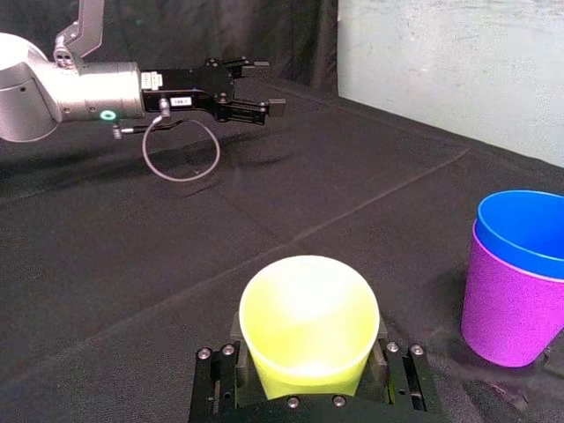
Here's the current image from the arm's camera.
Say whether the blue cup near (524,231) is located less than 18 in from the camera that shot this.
yes
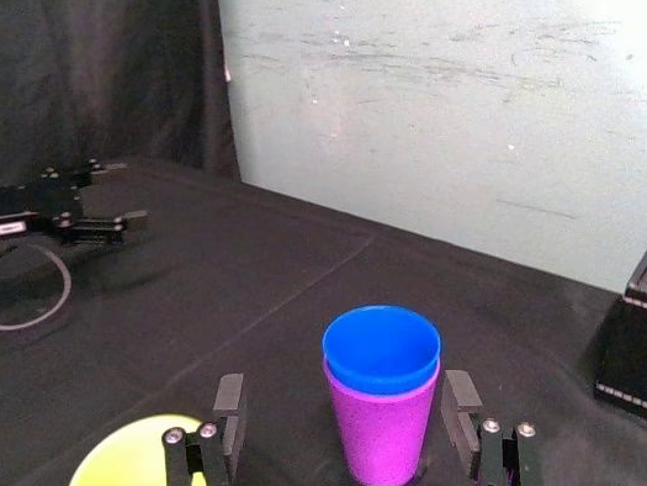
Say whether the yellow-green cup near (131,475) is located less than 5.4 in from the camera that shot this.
no
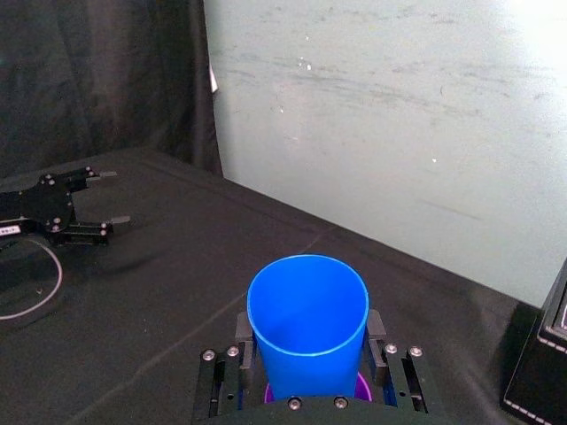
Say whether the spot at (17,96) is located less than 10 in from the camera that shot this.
no
